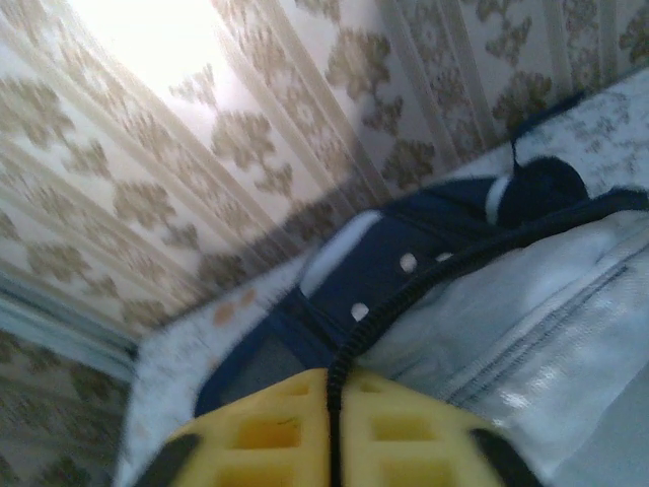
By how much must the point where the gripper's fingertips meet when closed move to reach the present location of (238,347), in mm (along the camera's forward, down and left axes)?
(284, 65, 87)

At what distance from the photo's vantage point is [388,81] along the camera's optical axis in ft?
1.32

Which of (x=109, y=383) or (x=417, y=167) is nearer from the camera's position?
(x=417, y=167)

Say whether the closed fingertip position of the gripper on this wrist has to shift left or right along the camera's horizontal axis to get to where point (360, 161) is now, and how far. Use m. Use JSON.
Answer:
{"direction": "right", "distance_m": 0.036}

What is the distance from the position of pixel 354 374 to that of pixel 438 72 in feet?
1.29

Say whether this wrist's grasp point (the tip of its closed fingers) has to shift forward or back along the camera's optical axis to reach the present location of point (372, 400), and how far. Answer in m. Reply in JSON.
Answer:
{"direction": "back", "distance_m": 0.020}

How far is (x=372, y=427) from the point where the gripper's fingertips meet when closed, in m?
0.03

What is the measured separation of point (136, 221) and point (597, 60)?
0.55 metres

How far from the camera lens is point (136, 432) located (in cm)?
46.8

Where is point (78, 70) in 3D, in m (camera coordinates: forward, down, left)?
(0.347, -0.154, 0.222)

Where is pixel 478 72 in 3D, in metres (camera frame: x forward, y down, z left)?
(0.411, -0.180, -0.157)

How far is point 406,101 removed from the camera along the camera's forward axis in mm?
420

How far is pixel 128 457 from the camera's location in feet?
1.48

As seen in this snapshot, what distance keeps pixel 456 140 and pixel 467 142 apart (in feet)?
0.05

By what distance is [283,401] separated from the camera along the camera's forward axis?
7.4cm

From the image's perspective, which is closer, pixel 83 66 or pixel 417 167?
pixel 83 66

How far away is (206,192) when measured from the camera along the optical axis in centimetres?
45.4

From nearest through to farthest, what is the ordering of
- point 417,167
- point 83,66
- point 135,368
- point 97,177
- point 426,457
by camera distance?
point 426,457 → point 83,66 → point 97,177 → point 417,167 → point 135,368

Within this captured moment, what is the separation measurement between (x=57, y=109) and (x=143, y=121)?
74 millimetres

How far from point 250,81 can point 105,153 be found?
16.8cm

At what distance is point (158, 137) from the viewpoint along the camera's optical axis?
1.316 ft

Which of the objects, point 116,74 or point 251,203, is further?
point 251,203

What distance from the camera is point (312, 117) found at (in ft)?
1.36

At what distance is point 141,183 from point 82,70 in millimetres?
122

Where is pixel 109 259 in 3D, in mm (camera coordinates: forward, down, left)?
(493, 19, 275)

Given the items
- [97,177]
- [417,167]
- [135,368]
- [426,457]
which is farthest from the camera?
[135,368]

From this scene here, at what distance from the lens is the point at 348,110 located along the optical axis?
0.42 m
